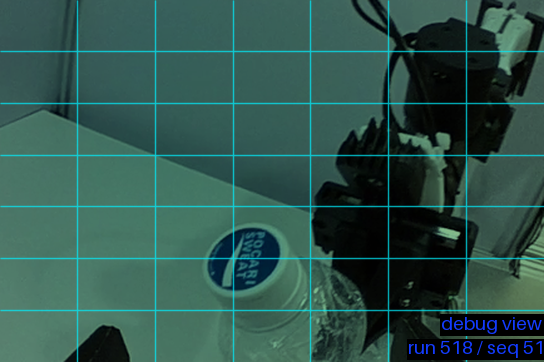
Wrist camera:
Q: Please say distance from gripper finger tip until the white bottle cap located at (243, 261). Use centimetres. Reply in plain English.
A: 3.9 centimeters in a straight line.
